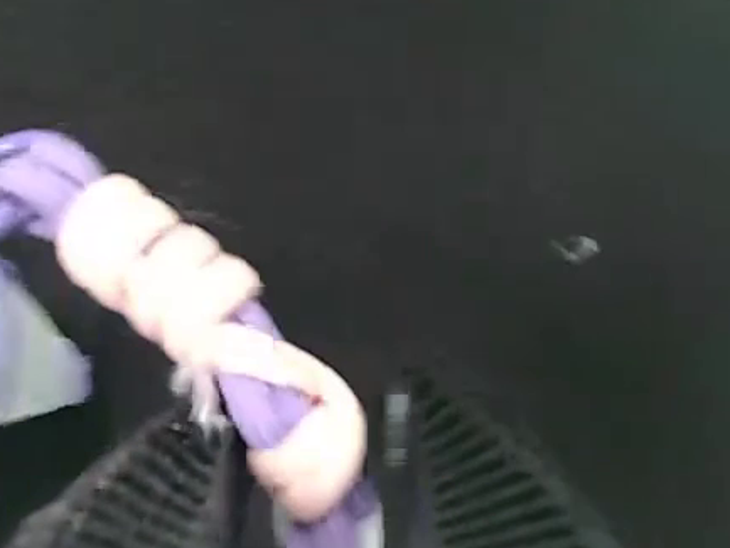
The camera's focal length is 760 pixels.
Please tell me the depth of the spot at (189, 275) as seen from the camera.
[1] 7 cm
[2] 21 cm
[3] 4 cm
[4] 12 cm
4
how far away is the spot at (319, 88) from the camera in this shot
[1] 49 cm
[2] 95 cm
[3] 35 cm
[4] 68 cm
3
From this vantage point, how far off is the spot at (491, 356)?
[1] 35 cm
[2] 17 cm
1
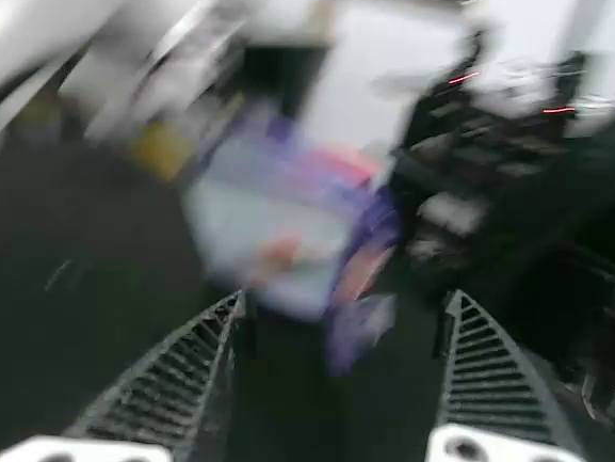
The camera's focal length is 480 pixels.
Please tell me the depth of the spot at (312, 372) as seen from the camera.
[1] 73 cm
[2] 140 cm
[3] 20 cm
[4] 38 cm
4
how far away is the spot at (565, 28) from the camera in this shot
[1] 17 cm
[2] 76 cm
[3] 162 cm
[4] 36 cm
3
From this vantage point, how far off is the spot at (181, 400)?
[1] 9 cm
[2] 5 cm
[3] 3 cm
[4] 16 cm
1
